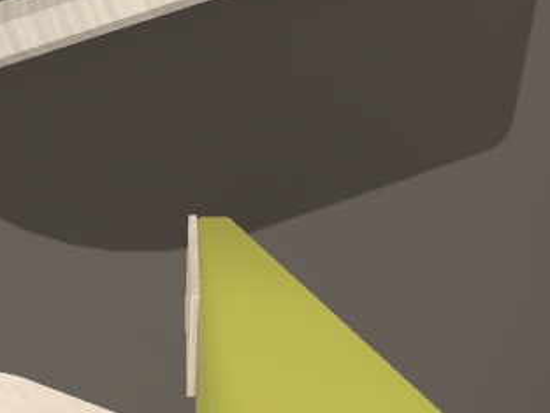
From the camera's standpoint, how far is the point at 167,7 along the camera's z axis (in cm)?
12.4

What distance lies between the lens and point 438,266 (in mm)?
153

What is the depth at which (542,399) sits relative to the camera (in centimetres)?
16.6

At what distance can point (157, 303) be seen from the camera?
15.4 centimetres

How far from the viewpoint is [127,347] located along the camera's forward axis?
158mm

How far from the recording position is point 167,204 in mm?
146

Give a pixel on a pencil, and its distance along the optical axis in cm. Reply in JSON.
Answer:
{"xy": [36, 21], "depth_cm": 12.2}
